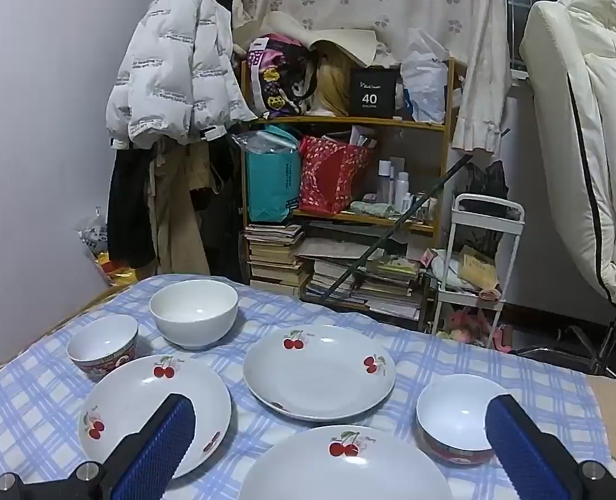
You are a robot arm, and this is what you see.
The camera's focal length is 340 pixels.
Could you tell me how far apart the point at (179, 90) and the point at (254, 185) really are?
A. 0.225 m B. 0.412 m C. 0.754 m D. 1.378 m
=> B
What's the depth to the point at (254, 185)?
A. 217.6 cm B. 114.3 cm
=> B
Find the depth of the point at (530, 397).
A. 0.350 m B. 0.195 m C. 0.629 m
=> A
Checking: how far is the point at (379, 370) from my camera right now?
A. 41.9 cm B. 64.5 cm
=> A
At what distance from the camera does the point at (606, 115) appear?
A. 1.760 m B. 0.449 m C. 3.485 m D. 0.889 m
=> B
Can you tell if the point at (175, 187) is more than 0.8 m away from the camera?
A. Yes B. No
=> A
